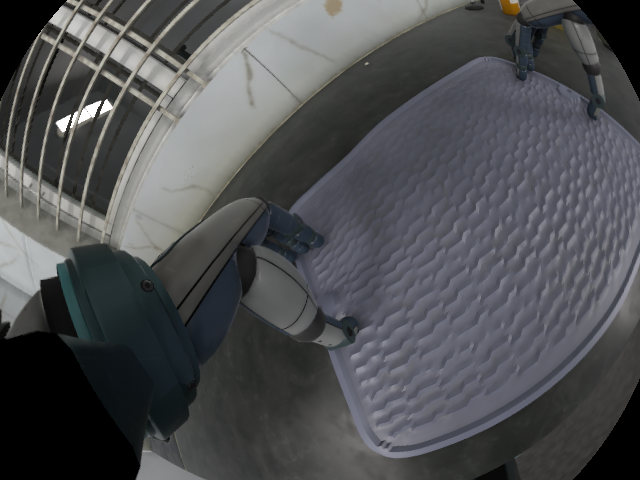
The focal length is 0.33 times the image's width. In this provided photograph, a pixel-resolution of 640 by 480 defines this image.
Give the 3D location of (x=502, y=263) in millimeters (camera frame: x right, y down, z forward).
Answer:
(123, 16, 104)

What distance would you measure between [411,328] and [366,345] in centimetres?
3.6

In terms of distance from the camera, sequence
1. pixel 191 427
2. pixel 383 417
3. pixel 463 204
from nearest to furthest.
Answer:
pixel 383 417 → pixel 463 204 → pixel 191 427

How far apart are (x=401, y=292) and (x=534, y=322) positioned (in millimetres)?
103

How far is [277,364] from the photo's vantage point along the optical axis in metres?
0.18

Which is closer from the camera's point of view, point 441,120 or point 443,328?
point 443,328

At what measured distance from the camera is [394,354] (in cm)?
12.7

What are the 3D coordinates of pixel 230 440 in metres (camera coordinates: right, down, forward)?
(-0.122, 0.272, 0.173)

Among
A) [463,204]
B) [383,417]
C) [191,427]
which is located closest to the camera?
[383,417]

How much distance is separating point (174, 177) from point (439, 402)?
1.857 feet

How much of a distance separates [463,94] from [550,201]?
16.0cm

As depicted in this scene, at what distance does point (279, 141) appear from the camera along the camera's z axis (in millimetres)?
376

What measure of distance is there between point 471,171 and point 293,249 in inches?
7.08

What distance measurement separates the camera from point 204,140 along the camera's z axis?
0.37m

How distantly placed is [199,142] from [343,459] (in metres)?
0.54

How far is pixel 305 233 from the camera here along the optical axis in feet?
0.57

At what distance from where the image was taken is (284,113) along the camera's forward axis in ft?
1.30

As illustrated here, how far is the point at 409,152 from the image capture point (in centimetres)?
18.4

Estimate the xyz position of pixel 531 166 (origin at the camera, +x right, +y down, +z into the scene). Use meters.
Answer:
(0.174, -0.060, 0.102)

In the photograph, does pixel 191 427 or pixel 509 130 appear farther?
pixel 191 427

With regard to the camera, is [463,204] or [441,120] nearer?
[463,204]

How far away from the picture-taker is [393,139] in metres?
0.20

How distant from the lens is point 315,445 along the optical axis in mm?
124
